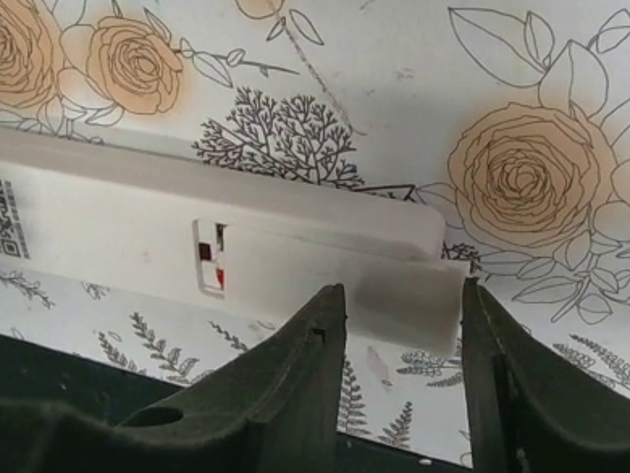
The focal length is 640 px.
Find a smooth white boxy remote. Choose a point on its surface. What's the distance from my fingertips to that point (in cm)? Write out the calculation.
Where the fingertips would meet: pixel (403, 302), depth: about 14.9 cm
Smooth white boxy remote: pixel (167, 228), depth: about 16.2 cm
Ahead = object depth - fingertip depth = 16.2 - 14.9 = 1.3 cm
Right of the fingertips: about -6.1 cm
Down from the fingertips: about -1.7 cm
Straight-line distance = sqrt(ahead^2 + right^2 + down^2) = sqrt(1.3^2 + (-6.1)^2 + (-1.7)^2) = 6.5 cm
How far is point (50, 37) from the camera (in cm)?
16.7
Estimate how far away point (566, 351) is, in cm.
17.9
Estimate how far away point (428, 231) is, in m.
0.15
